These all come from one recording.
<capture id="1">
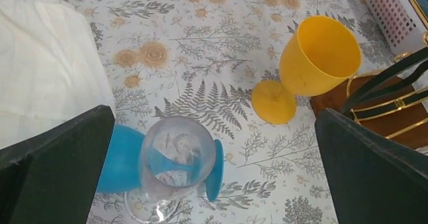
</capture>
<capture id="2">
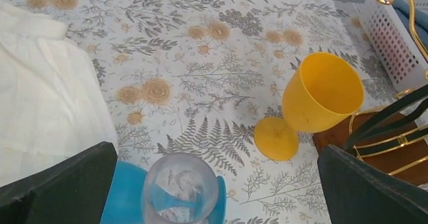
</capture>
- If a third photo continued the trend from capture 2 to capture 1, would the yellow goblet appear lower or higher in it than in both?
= higher
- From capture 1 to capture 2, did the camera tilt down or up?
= up
